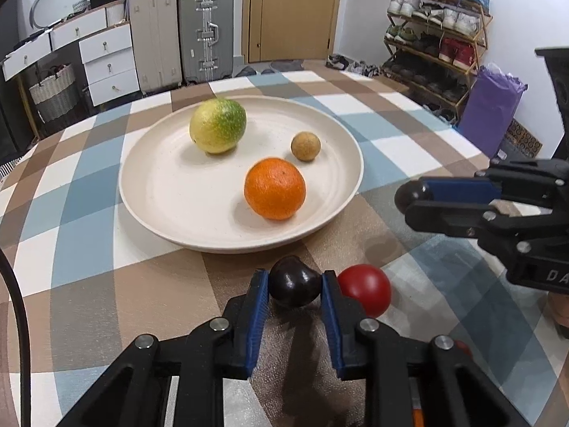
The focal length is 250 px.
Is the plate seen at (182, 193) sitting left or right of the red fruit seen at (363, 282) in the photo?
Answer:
left
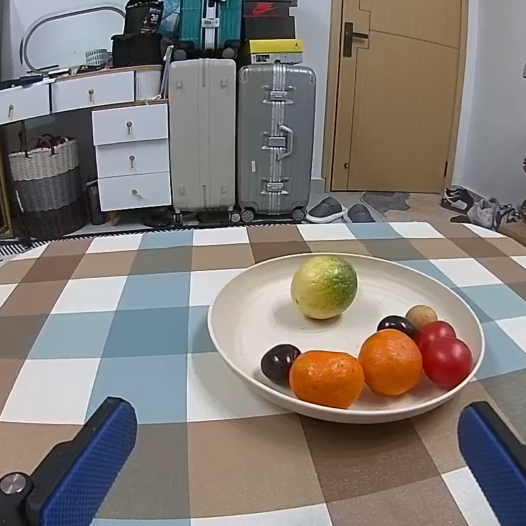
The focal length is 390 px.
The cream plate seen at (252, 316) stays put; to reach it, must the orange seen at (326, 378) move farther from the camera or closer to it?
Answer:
farther
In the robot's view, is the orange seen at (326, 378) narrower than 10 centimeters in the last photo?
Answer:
yes
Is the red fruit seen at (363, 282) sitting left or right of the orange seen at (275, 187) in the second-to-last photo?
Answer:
right
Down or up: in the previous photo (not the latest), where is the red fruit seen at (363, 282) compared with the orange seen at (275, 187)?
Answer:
down
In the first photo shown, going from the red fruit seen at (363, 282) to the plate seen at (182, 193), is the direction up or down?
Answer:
up
